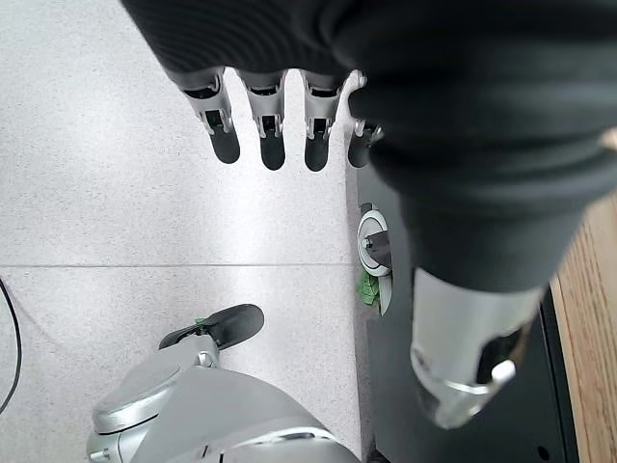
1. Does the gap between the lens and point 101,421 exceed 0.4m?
No.
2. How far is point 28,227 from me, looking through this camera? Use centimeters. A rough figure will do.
Roughly 53cm.
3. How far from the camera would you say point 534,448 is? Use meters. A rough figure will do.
Roughly 0.31m.
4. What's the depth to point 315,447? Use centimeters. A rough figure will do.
Roughly 14cm.
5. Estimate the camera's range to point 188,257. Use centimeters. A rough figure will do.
Roughly 58cm.
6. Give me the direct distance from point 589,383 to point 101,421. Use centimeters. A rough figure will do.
Roughly 41cm.
